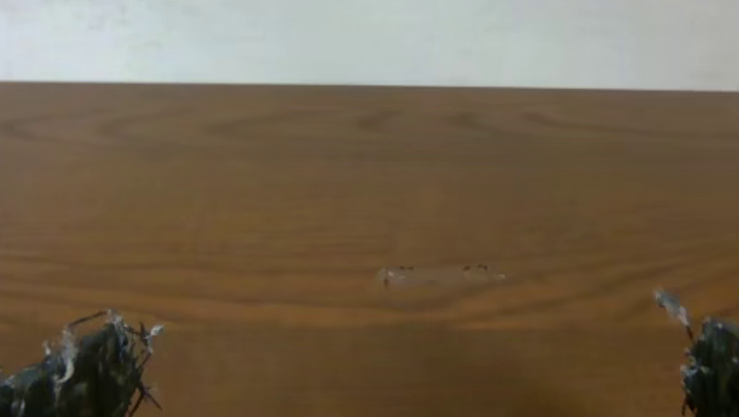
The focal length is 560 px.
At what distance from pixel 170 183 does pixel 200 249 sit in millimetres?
93

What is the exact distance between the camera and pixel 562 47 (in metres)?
0.585

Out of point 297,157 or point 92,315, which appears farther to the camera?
point 297,157

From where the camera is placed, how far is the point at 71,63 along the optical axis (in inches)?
23.72

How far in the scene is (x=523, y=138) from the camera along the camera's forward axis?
517mm

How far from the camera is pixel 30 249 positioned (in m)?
0.386

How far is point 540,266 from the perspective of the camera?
372 millimetres

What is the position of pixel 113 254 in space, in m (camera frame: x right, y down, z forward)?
(-0.168, 0.030, 0.381)

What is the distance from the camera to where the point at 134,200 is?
0.432 metres

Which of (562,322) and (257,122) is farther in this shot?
(257,122)

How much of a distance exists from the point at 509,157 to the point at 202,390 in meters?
0.316

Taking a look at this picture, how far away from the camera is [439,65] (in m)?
0.597

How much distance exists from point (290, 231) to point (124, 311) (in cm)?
11.7

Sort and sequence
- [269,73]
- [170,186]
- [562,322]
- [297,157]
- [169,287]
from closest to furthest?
[562,322] → [169,287] → [170,186] → [297,157] → [269,73]

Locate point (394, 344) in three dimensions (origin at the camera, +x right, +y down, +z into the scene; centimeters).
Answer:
(1.4, 7.5, 31.9)

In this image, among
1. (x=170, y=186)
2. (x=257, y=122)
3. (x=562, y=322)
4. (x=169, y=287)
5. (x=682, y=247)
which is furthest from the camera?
(x=257, y=122)

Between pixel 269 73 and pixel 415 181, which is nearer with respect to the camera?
pixel 415 181

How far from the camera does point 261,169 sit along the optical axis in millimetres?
471

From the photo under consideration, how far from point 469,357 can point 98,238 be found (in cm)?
26.1

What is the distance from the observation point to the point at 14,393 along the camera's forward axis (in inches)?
2.91

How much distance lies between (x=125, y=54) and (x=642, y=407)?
569 mm

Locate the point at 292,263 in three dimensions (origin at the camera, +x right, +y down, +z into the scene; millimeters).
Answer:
(-50, 35, 374)

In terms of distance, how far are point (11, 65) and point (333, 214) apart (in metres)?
0.430
